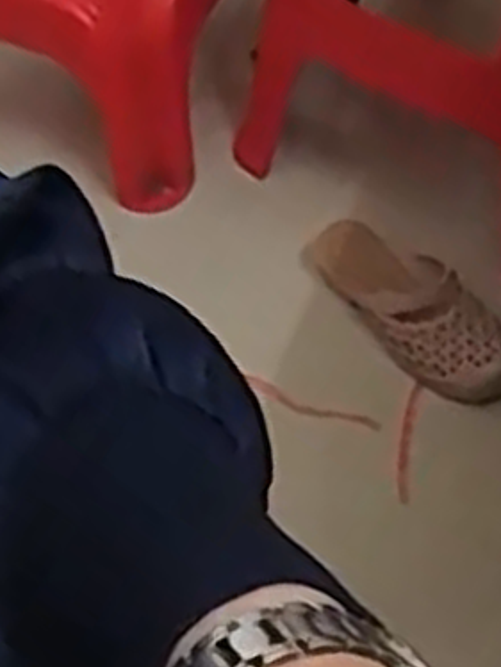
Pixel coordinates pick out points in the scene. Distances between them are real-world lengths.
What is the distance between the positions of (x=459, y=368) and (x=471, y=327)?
0.037 m

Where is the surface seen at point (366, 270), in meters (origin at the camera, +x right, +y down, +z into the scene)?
(0.106, -0.056, 1.210)

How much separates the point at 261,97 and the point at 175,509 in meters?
1.013

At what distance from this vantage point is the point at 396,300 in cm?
117.6

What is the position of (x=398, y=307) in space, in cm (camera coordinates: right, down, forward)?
(13.2, -2.1, 117.4)

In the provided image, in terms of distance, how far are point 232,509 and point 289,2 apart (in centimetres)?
101.0

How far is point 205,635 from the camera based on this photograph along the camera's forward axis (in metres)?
0.230

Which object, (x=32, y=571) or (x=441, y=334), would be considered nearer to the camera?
(x=32, y=571)

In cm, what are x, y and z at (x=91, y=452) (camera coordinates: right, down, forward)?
(-3.5, 2.6, 28.0)

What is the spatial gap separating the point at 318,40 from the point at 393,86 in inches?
3.46

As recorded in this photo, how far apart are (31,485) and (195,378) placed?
5.0 cm

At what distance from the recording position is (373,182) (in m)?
1.276

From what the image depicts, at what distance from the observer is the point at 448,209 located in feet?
4.084

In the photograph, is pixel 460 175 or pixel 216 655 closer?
pixel 216 655

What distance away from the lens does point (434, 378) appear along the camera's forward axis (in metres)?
1.160

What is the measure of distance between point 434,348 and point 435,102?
0.688 ft

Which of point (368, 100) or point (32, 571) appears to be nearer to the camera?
point (32, 571)

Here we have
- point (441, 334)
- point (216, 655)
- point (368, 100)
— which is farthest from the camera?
point (368, 100)

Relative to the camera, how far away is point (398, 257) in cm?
121.3

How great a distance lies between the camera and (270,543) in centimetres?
27.7

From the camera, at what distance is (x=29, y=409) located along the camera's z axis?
0.283m

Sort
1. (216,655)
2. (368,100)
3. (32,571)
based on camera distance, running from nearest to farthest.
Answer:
(216,655)
(32,571)
(368,100)

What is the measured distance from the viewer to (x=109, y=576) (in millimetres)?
278
